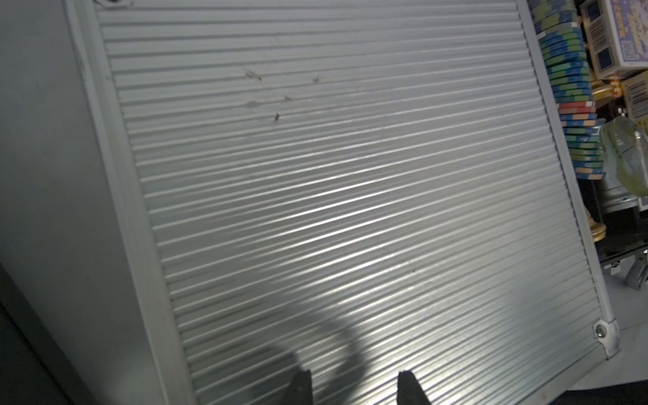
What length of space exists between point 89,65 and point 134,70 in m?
0.012

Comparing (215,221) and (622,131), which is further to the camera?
(622,131)

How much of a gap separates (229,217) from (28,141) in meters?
0.100

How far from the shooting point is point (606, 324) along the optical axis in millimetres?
139

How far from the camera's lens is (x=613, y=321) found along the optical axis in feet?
0.463

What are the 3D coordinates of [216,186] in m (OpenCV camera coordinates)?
(-0.037, -0.005, 0.102)

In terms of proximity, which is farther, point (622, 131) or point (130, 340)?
point (622, 131)

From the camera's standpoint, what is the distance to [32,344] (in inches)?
4.33

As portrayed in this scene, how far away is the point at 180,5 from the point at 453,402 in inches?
6.78

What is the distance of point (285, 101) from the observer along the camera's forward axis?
0.370 feet

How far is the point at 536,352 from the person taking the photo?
4.86 inches

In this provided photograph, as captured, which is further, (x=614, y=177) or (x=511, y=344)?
(x=614, y=177)

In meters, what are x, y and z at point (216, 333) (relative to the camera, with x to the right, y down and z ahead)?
(-0.035, 0.041, 0.093)

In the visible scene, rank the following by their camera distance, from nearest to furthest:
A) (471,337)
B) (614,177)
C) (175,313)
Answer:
(175,313)
(471,337)
(614,177)

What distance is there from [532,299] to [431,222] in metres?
0.063

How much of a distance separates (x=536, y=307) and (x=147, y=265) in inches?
6.45

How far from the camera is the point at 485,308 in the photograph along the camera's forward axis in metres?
0.120

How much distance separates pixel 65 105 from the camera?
134 millimetres

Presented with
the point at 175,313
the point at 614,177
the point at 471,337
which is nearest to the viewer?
the point at 175,313

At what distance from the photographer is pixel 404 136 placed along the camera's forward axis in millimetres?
125

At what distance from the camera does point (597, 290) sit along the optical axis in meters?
0.141

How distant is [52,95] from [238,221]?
0.106 metres

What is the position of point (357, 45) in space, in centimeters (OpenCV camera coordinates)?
(1.5, -6.2, 12.4)
